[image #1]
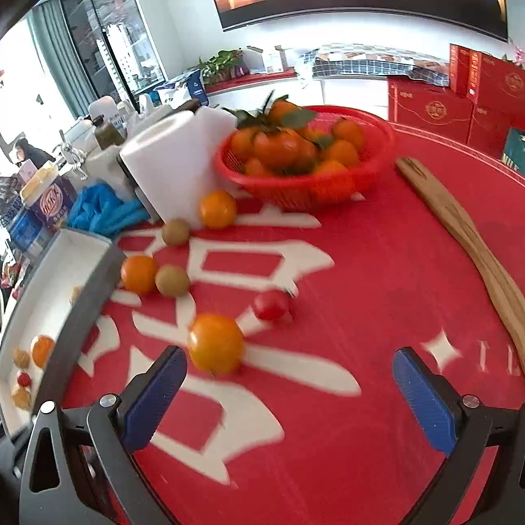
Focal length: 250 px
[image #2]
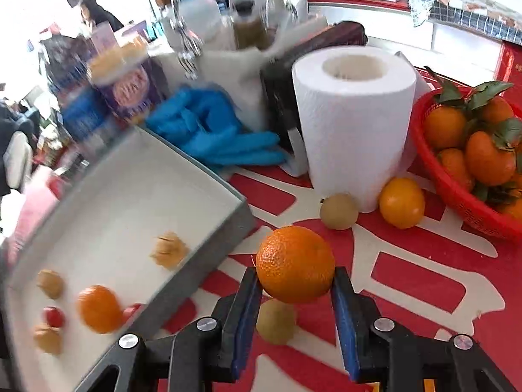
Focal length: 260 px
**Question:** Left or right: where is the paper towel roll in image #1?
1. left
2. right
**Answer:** 1

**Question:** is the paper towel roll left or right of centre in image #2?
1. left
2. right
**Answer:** 2

